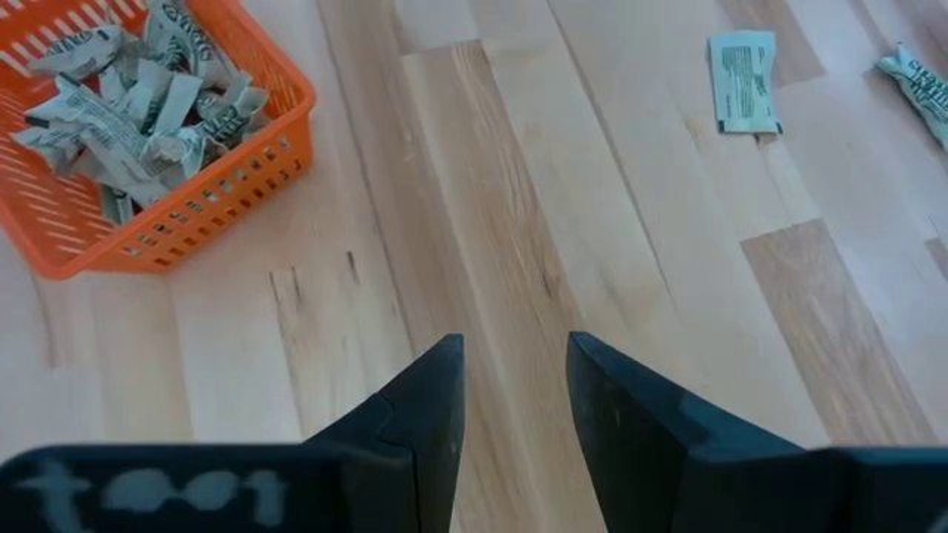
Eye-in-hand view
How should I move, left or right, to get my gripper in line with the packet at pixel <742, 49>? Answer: right
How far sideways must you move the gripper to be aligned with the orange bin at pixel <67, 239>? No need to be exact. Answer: left: 0.16m
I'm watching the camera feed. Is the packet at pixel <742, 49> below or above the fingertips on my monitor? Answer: above
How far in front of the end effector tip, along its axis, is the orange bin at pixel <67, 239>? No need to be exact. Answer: about 0.07m
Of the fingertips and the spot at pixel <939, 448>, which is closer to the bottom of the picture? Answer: the spot at pixel <939, 448>
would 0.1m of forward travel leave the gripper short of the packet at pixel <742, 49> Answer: yes
